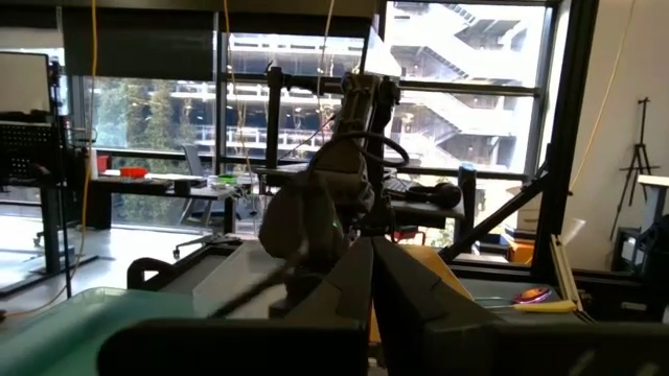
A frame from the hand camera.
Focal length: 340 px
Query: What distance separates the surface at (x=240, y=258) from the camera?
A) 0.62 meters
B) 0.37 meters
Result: A
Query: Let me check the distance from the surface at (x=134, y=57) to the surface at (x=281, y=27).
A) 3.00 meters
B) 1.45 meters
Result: B
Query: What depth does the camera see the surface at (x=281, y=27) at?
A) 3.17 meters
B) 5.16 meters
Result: A
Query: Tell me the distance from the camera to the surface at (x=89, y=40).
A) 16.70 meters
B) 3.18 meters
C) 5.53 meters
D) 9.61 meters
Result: B
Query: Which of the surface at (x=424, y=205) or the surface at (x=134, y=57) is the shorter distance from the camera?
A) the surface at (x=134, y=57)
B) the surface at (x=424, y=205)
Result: B
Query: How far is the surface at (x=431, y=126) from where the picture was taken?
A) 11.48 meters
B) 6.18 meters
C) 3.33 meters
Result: C
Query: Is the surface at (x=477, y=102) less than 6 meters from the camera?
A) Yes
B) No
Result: A
